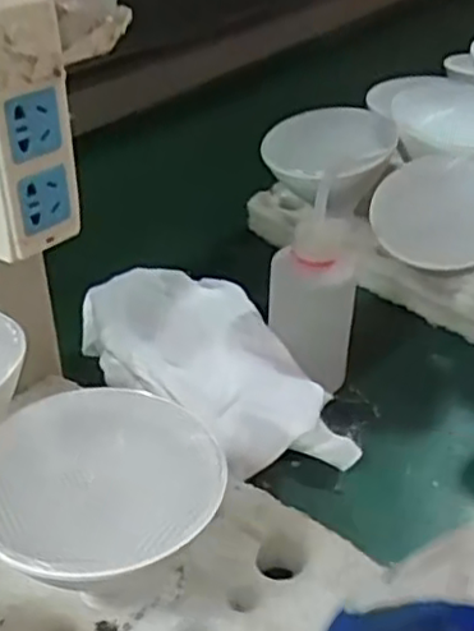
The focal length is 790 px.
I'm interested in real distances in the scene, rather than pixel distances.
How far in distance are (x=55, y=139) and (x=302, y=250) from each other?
187 millimetres

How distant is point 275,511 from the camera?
17.88 inches

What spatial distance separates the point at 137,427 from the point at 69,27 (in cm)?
22.0

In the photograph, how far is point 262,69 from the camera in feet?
4.385

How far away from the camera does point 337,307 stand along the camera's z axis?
0.563 m

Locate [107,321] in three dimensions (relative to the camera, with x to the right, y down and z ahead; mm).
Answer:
(-96, 5, 601)

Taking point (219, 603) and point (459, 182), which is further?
point (459, 182)

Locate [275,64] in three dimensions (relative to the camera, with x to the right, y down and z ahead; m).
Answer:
(0.065, -0.414, 1.349)

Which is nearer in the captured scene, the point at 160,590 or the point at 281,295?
the point at 160,590

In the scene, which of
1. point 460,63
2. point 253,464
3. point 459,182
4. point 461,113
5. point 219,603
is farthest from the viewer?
point 460,63

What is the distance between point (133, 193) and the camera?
136.9cm

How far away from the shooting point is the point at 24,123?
16.65 inches

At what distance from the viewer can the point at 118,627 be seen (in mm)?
391

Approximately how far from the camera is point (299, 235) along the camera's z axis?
56.0cm

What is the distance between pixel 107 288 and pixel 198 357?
4.79 inches

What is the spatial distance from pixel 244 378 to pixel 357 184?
0.226 m

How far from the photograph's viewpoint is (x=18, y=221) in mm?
441

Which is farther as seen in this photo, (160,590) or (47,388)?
(47,388)

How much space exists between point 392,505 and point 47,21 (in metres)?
0.351

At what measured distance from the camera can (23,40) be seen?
40.3 cm

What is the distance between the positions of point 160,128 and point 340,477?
0.888 metres

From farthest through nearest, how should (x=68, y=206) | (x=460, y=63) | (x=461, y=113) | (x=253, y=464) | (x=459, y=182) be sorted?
(x=460, y=63) > (x=461, y=113) > (x=459, y=182) > (x=253, y=464) > (x=68, y=206)

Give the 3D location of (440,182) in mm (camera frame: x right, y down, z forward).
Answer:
(162, -106, 631)
